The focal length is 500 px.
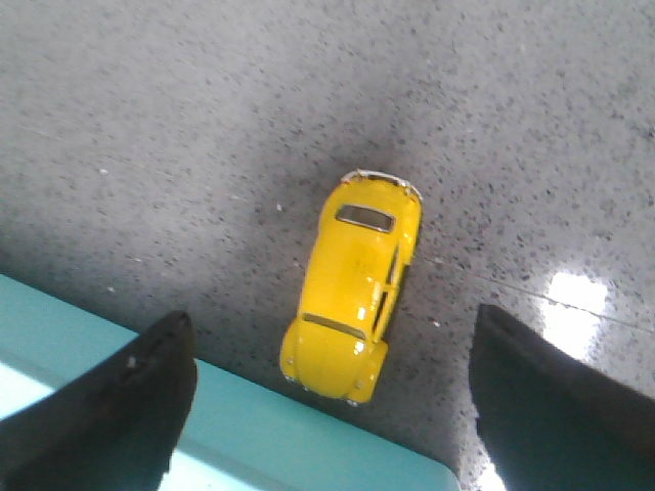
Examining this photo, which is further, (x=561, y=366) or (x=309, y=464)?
(x=309, y=464)

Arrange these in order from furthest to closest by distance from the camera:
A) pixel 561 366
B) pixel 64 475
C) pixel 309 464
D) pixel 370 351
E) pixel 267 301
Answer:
pixel 267 301, pixel 370 351, pixel 309 464, pixel 561 366, pixel 64 475

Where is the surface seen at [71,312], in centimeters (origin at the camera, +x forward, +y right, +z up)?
(25.6, -13.0, -4.4)

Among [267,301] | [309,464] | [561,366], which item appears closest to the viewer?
[561,366]

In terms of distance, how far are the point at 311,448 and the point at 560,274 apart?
0.13 m

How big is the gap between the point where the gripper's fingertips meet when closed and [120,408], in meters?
0.05

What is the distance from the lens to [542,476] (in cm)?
8.5

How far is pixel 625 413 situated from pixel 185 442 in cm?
13.2

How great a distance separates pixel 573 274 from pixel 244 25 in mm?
209

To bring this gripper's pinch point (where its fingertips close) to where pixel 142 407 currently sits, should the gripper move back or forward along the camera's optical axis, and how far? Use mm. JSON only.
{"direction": "back", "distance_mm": 24}

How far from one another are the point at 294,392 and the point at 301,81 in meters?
0.16

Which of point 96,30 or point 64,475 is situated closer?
point 64,475

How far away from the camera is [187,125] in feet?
0.91

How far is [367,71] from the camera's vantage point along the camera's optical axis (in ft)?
0.84

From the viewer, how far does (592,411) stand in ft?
0.24

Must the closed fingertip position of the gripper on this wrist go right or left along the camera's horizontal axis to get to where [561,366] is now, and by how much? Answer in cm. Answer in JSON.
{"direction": "right", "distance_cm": 4.0}

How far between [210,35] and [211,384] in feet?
0.60

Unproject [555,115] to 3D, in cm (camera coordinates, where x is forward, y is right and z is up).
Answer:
(23.5, 10.5, 5.1)

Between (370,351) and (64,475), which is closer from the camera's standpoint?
(64,475)

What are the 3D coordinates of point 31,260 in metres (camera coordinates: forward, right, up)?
(0.294, -0.171, -0.020)

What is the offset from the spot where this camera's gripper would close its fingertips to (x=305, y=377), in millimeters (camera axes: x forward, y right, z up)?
(113, -10, -36)

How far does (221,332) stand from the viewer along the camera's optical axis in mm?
265

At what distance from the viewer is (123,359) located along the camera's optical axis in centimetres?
8.6

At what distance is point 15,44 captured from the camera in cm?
31.0

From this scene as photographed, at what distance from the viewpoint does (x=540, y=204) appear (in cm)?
23.4

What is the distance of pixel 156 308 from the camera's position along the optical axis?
0.901 feet

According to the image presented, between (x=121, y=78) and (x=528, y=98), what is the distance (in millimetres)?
220
